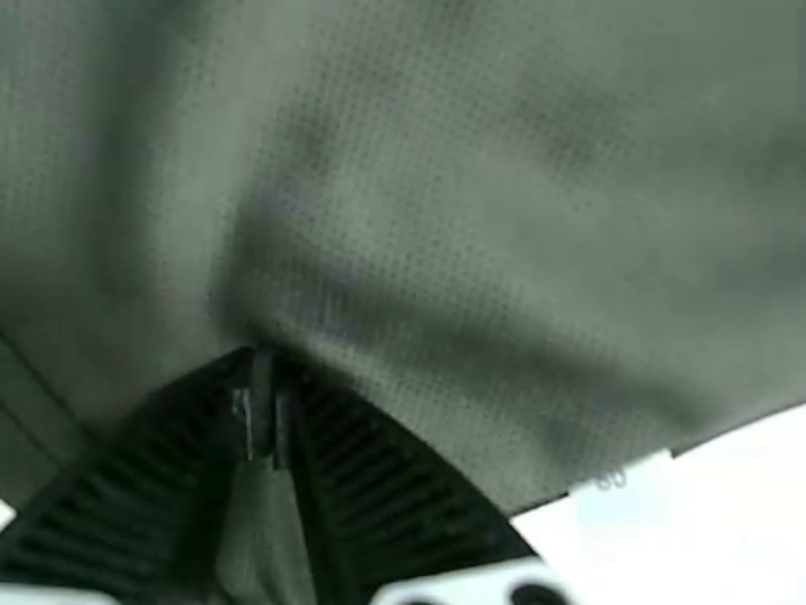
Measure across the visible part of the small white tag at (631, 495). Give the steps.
Actual size ≈ 1.7 cm
Endpoints: (577, 518), (663, 483)
Size in the image = √((663 - 577)² + (518 - 483)²) = 93 px
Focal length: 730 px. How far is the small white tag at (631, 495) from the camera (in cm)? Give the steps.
Distance = focal length · actual size / size in the image = 730 · 1.7 / 93 = 13.3 cm
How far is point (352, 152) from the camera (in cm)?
11.0
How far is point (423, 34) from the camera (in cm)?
10.6
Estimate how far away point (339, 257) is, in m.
0.11
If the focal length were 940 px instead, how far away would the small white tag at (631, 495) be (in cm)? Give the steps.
Distance = focal length · actual size / size in the image = 940 · 1.7 / 93 = 17.2 cm
